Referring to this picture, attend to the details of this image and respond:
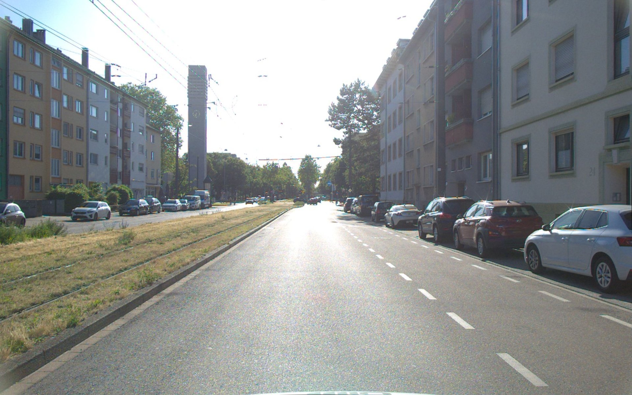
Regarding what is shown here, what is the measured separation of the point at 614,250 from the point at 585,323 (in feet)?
8.19

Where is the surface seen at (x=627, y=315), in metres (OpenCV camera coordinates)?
(4.50, 1.69, 7.80)

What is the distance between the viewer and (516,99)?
2325cm

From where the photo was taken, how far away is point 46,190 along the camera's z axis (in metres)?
52.4

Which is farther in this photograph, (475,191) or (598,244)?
(475,191)

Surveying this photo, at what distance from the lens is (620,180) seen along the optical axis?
1616 cm

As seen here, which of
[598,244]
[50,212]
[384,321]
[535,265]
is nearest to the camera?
[384,321]

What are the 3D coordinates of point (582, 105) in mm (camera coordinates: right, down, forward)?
(8636, -2806, 17569)

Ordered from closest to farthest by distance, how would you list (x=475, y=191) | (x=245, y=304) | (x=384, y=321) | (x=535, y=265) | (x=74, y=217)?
(x=384, y=321)
(x=245, y=304)
(x=535, y=265)
(x=475, y=191)
(x=74, y=217)

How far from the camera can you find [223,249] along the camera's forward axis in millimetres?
16300

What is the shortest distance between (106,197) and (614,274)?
67.1m

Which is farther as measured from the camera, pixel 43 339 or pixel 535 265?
pixel 535 265

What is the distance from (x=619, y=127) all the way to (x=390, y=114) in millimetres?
43378

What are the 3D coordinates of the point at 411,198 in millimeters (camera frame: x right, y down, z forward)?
(8031, 330, 47108)

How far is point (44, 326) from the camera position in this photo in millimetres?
6371

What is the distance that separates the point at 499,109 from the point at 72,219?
3754cm

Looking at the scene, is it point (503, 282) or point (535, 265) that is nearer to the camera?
point (503, 282)

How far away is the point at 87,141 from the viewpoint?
62.0m

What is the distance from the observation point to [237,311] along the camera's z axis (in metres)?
7.79

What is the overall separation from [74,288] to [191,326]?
11.2 feet

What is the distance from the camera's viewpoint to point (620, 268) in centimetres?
896

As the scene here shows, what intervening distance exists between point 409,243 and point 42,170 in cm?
4349

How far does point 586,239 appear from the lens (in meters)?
9.93
